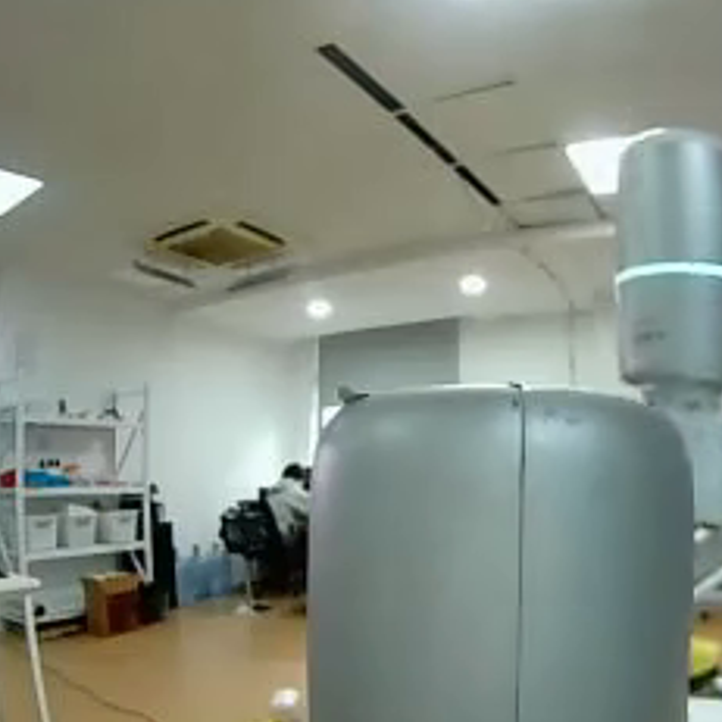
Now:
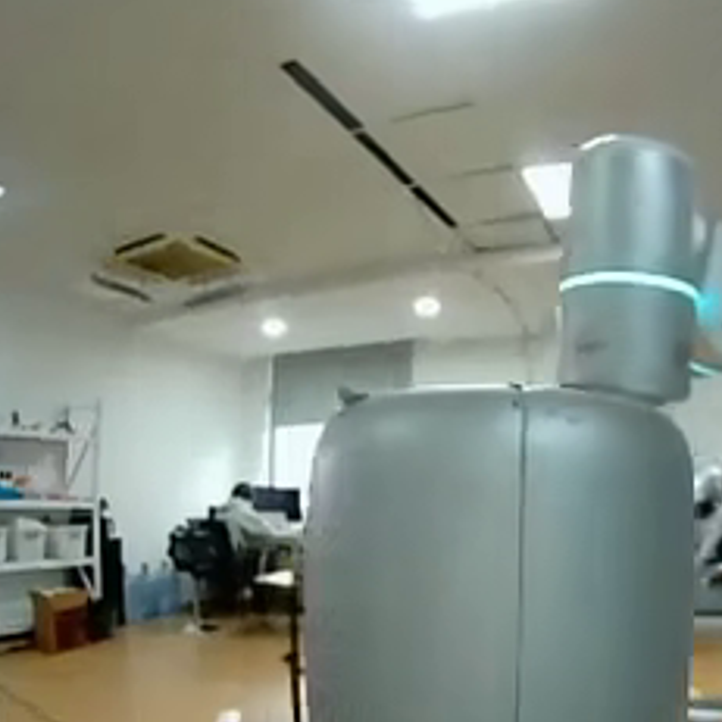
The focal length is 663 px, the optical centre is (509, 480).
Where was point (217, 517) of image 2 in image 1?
[266, 499]
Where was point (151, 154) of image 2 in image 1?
[191, 142]
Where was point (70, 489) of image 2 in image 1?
[119, 474]
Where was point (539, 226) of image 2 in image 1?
[584, 202]
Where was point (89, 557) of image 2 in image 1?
[140, 542]
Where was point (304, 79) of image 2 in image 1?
[342, 62]
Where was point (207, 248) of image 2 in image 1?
[250, 232]
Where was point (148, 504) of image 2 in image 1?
[199, 487]
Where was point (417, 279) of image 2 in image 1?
[462, 257]
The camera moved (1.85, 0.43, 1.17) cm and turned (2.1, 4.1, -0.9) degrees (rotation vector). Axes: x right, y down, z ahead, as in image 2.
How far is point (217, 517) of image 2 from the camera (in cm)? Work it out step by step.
In image 1: (266, 499)
Lens distortion: too large to triangulate
Estimated depth ≈ 479.6 cm
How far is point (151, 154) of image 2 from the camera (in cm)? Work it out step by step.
In image 1: (191, 142)
Lens distortion: too large to triangulate
Estimated depth ≈ 249.0 cm
